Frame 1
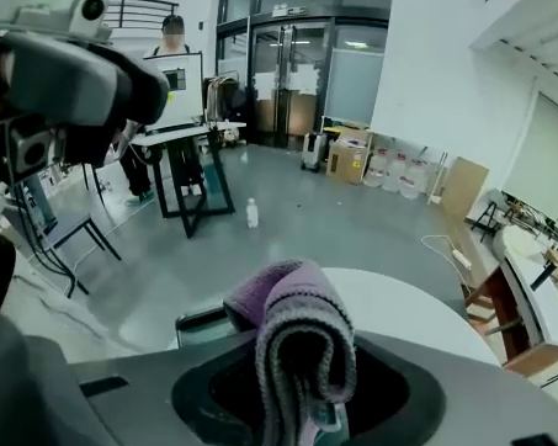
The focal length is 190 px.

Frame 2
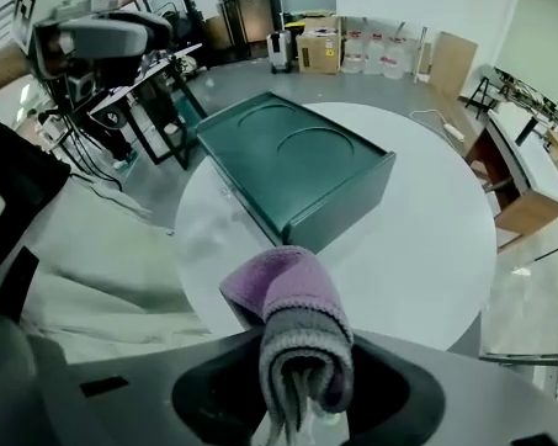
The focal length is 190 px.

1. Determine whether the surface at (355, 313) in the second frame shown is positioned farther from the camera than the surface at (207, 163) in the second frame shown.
No.
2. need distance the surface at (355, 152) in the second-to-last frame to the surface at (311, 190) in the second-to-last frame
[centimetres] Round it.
About 79 centimeters.
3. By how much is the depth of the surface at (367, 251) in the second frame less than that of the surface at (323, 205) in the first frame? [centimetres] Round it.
160 centimeters.
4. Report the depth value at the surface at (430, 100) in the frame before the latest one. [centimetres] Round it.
About 177 centimeters.
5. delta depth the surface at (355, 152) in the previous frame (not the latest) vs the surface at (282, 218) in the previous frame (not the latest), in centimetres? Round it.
About 54 centimeters.
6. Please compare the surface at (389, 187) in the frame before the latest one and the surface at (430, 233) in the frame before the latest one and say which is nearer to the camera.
The surface at (430, 233) in the frame before the latest one.
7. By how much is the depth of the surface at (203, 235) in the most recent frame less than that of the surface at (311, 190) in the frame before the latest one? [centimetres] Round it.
180 centimeters.
